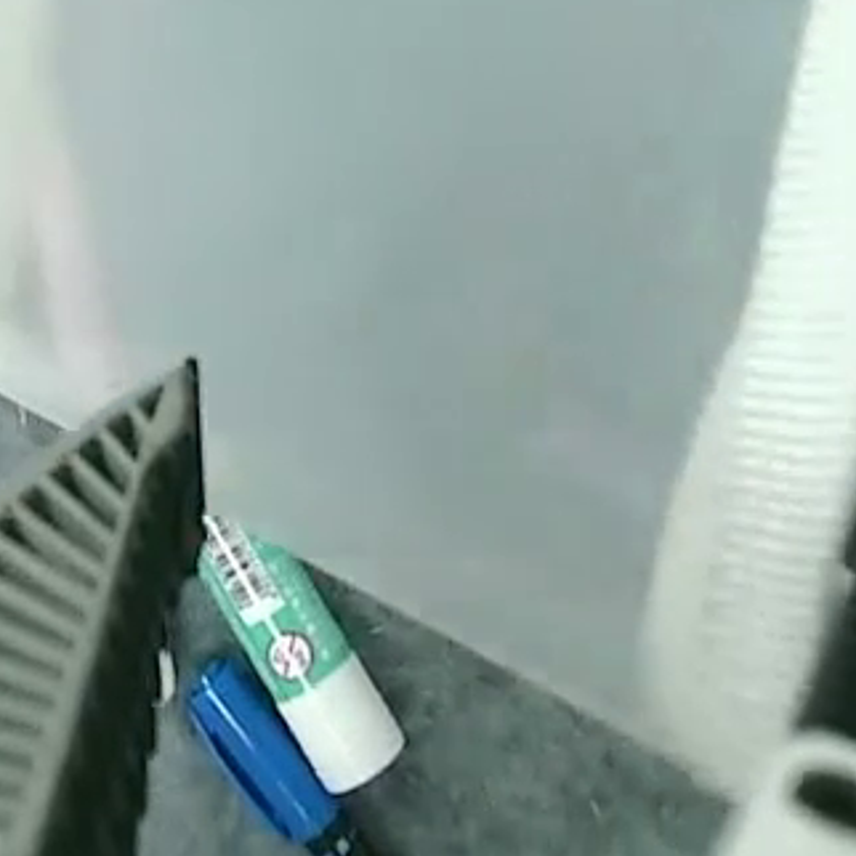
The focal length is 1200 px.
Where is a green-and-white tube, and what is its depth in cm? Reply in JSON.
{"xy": [325, 697], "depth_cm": 24.9}
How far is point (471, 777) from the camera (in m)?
0.27
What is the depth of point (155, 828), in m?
0.26
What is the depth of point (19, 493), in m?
0.08
